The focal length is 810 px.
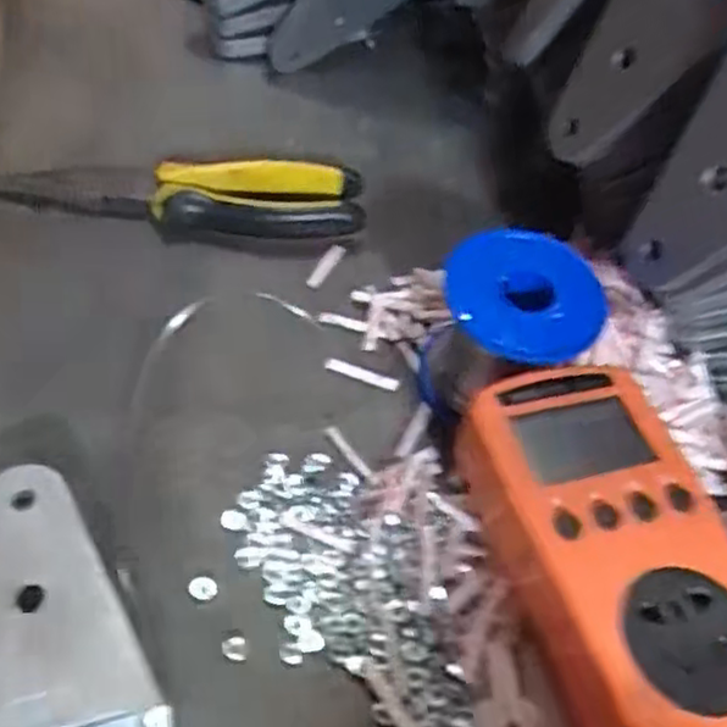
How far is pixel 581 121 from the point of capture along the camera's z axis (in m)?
0.334

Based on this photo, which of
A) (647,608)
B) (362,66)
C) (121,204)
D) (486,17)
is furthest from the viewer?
(362,66)

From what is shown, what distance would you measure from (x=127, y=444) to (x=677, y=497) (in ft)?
0.671

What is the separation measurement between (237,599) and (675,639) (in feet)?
0.472

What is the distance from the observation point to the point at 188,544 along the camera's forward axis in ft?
0.986

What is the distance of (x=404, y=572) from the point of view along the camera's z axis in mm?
295

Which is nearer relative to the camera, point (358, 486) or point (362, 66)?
point (358, 486)

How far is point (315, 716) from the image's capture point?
0.271 meters

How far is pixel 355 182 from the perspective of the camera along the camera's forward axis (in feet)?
1.333

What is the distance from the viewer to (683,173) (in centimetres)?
28.7

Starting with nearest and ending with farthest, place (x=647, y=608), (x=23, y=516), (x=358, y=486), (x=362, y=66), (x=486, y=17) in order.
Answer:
1. (x=647, y=608)
2. (x=23, y=516)
3. (x=358, y=486)
4. (x=486, y=17)
5. (x=362, y=66)

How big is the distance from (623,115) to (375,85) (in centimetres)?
22.4

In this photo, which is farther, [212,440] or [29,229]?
[29,229]

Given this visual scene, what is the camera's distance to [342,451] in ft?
1.080

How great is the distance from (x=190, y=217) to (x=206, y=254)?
2.0 cm

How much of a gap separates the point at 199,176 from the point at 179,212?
0.078 feet

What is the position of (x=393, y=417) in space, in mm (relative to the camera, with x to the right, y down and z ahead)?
(12, 23, 344)

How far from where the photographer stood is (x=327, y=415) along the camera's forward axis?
1.129ft

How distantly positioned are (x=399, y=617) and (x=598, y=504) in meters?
0.082

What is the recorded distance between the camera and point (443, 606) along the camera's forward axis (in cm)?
28.5

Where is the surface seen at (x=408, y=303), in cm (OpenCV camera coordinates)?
(2.0, -2.8, 37.6)

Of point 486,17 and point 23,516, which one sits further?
point 486,17

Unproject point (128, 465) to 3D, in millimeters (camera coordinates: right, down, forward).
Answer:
(-93, 40, 318)
